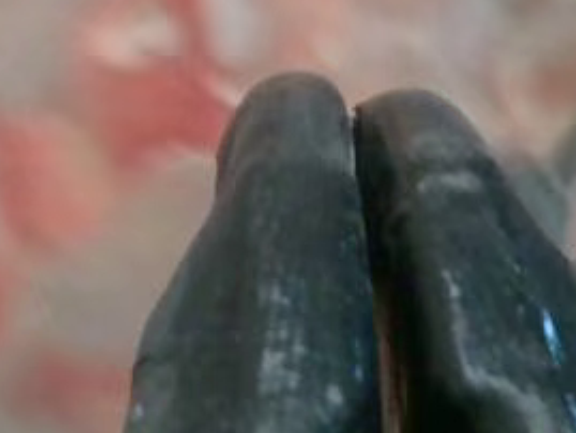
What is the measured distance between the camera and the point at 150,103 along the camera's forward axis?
21.3 centimetres

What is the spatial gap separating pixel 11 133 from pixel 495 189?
138mm

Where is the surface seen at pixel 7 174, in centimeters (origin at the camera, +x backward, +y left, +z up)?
(-18.7, 6.0, 0.9)

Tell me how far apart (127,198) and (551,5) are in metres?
0.26

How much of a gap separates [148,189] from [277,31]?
2.37 inches

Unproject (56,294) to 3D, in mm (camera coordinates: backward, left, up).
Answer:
(-205, 54, -18)

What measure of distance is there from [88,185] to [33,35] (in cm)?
3.9

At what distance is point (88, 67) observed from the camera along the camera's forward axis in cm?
19.6

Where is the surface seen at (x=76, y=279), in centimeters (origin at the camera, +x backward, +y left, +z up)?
(-20.9, 5.1, -1.5)

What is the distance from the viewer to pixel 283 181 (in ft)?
0.23

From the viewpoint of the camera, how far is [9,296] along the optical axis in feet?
0.64

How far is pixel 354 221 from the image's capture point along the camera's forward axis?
6.8 centimetres

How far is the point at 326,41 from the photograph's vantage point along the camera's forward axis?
0.26 metres

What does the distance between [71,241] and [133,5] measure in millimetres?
57

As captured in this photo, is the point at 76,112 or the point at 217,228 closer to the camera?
the point at 217,228

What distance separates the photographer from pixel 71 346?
213mm

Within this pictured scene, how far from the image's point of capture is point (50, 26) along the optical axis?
18.6 cm

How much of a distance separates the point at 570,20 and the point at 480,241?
38.2 centimetres

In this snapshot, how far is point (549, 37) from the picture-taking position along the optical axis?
39.7 cm
